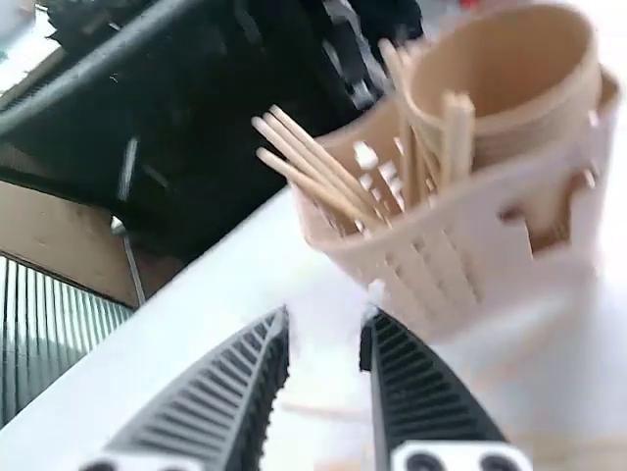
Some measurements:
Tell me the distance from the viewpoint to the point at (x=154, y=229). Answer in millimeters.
816 millimeters
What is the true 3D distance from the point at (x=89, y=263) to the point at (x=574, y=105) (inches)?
46.3 inches
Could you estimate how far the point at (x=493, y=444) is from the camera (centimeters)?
7.8 centimeters
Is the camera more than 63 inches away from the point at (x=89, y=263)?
no
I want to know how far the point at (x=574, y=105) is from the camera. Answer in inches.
7.0 inches
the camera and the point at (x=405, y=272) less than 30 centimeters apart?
yes
